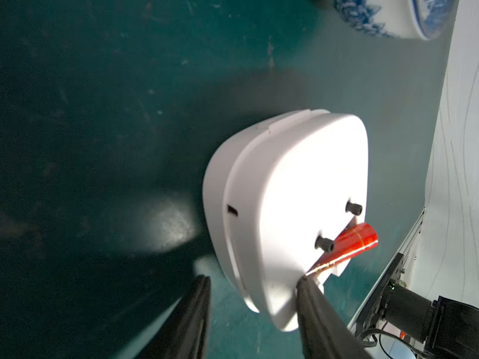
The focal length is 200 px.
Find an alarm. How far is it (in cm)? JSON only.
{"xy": [286, 201], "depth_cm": 7.5}
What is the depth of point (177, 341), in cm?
6.1
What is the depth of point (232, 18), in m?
0.09
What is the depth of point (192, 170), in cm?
8.6
